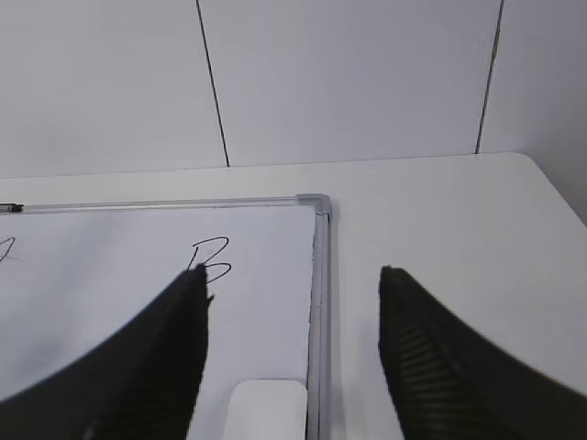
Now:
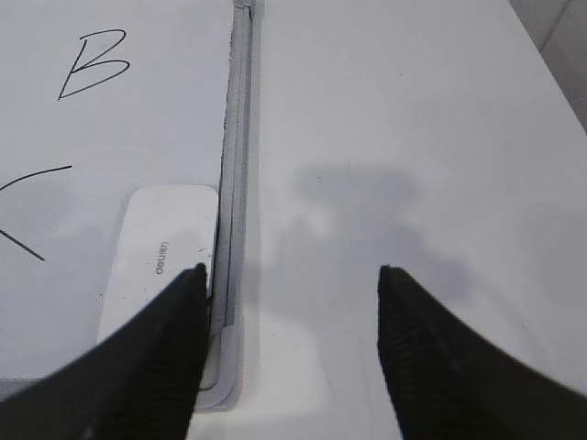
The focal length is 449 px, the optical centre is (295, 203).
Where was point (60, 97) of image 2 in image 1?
hidden
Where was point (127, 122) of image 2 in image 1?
[228, 318]
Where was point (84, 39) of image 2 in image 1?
[196, 246]
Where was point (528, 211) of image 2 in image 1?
out of view
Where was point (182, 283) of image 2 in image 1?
on the gripper
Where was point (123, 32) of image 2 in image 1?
[226, 239]
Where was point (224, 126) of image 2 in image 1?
[309, 321]
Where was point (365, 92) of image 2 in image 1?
[434, 285]
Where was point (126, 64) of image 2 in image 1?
[228, 266]
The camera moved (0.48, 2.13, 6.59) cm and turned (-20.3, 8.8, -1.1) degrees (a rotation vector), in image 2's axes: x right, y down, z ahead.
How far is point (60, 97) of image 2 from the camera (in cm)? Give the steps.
Match in image 1: hidden, so can't triangulate
Depth ≈ 40.8 cm
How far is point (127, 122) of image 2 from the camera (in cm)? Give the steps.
Match in image 1: (228, 318)
Lens distortion: small
Without the rotation = (228, 318) rotated by (20.3, -8.8, 1.1) degrees = (157, 155)
Shift in y = 155 − 122 = 33 px
Pixels from centre = 155 − 203 = -48 px
Depth = (focal length × move down − pixels from centre × move ahead) / shift = (449 × 2.13 − (-48) × 6.59) / 33 = (956.37 − (-316.32)) / 33 = 1272.69 / 33 = 38.6 cm
